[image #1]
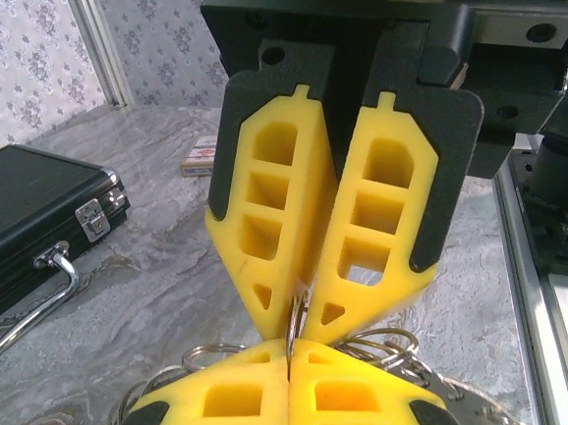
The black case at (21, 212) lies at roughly 35 centimeters from the camera.
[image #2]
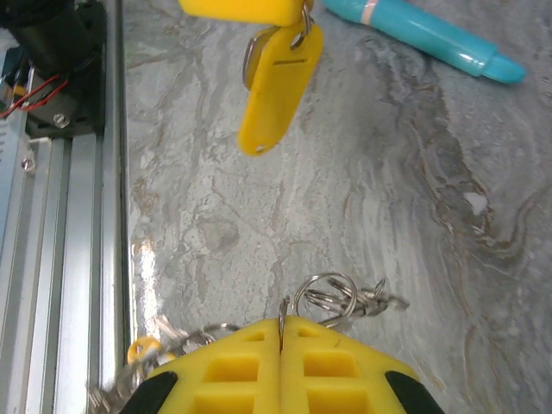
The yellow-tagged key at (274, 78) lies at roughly 10 centimeters from the camera.
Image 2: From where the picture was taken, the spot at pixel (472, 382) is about 22 centimeters away.
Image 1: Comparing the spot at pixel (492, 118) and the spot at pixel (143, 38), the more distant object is the spot at pixel (143, 38).
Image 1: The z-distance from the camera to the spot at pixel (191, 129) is 63 centimeters.
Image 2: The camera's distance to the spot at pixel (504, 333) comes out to 24 centimeters.
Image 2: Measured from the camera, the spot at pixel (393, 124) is 33 centimeters away.
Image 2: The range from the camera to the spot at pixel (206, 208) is 29 centimeters.
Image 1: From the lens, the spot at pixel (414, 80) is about 9 centimeters away.
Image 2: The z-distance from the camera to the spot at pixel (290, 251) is 27 centimeters.
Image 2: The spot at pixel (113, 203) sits 29 centimeters from the camera.
